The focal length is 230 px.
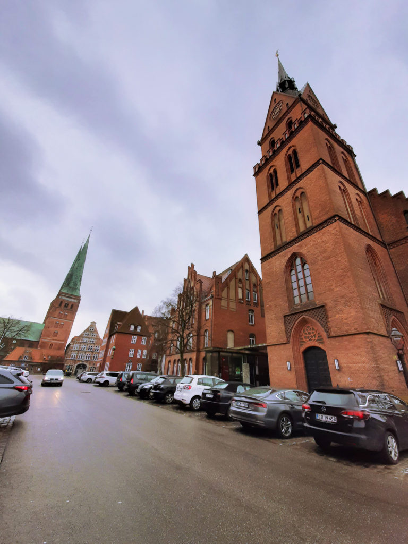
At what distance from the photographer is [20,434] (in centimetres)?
565

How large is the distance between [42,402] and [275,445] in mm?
10390

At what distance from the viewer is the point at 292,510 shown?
9.24 feet

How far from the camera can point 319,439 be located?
18.6 ft

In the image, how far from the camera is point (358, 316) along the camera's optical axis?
11367 mm

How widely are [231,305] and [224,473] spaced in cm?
2439

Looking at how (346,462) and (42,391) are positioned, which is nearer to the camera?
(346,462)

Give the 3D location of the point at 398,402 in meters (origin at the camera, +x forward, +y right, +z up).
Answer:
(6.29, 5.20, -3.51)

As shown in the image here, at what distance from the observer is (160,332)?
3244 cm

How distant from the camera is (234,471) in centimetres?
399

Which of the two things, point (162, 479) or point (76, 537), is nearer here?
point (76, 537)

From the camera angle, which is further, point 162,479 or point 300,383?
point 300,383

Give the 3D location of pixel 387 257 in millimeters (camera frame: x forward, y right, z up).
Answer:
(16500, 12870, 1027)

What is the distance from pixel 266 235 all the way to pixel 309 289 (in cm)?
661

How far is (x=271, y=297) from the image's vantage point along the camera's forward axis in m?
17.0

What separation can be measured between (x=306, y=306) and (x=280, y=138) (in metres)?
16.9

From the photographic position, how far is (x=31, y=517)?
2.41 m

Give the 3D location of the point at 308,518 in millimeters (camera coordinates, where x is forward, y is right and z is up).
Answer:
(2678, 1197, -2810)

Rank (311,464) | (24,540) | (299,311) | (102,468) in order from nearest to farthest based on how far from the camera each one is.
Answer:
1. (24,540)
2. (102,468)
3. (311,464)
4. (299,311)

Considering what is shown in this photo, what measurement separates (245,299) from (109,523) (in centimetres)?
2803

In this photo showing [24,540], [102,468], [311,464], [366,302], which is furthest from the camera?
[366,302]

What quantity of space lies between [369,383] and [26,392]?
42.0 feet

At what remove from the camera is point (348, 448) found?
6125 millimetres
